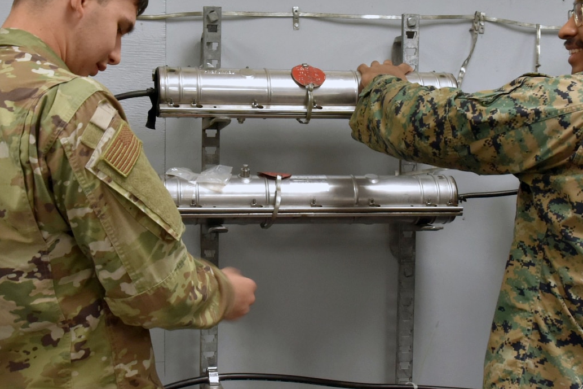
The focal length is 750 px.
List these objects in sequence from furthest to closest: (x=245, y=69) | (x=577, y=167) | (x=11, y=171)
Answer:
(x=245, y=69)
(x=577, y=167)
(x=11, y=171)

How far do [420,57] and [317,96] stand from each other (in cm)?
36

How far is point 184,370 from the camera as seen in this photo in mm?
1702

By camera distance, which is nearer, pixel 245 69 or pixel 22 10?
pixel 22 10

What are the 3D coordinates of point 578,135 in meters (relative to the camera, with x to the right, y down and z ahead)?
(0.46, -0.09, 1.20)

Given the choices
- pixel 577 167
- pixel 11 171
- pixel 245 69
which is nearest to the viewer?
pixel 11 171

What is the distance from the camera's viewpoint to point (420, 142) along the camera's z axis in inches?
52.1

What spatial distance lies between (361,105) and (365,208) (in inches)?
8.2

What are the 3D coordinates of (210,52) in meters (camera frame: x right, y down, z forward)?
(-0.17, -0.30, 1.65)

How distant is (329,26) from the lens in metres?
1.73

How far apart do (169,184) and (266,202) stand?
0.19 metres

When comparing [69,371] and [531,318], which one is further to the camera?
[531,318]

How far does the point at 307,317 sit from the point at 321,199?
0.36 meters

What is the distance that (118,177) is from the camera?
3.24 feet

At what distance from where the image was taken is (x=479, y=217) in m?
1.79

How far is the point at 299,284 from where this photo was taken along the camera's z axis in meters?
1.74

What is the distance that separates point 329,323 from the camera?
5.73ft

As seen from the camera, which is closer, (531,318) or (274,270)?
(531,318)

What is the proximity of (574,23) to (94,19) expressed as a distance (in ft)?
2.90

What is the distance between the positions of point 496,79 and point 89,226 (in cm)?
116

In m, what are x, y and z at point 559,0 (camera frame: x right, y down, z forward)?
(0.64, -0.46, 1.79)

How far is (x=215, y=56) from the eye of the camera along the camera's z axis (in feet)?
5.41

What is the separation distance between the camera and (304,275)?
174cm
